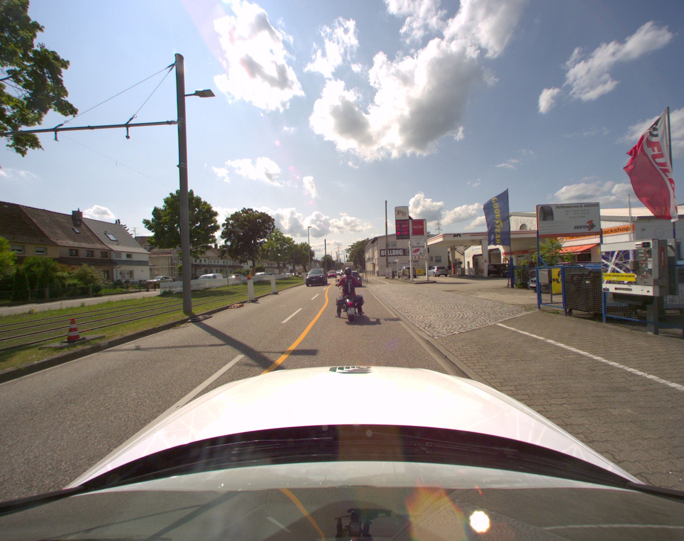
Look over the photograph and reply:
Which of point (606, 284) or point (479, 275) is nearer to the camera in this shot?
point (606, 284)

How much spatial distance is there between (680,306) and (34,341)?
47.0 feet

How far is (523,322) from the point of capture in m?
6.30

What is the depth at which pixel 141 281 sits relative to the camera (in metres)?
34.6

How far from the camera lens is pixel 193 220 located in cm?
2305

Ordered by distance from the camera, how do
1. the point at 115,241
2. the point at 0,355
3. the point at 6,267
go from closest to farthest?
the point at 0,355, the point at 6,267, the point at 115,241

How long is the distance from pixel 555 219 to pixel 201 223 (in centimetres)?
2558

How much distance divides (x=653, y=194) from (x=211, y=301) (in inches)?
763

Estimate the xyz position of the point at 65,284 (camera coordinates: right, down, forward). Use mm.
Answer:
(-25952, 1415, 23643)

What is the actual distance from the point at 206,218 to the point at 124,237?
27669 mm

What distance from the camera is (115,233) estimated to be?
40178 millimetres

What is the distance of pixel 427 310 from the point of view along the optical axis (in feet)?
29.0

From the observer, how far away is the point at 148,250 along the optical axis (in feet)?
158

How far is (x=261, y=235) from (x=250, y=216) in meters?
3.22

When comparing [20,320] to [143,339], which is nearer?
[143,339]

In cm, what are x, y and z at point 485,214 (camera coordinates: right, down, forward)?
(902, -347, 1661)

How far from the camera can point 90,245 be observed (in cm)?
3378

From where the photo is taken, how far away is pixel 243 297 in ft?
50.6

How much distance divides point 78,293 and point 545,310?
32936 mm

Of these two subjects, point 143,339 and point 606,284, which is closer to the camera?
point 606,284

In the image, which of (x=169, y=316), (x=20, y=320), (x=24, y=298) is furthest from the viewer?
(x=24, y=298)

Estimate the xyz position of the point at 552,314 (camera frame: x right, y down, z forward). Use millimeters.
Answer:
(5569, 1219, 6943)

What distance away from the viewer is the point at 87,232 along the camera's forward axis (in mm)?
35366
